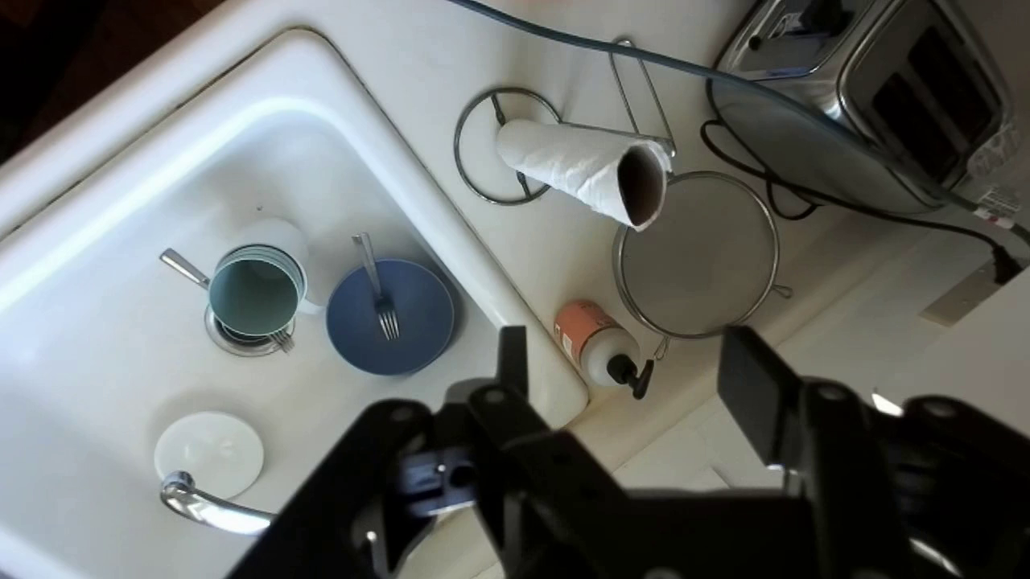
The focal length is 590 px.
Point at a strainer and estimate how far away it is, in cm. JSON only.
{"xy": [700, 258], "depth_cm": 74.8}
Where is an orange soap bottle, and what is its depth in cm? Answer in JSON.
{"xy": [587, 338], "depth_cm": 65.5}
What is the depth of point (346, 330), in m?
0.80
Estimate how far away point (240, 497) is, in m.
0.85
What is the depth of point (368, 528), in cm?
8.9
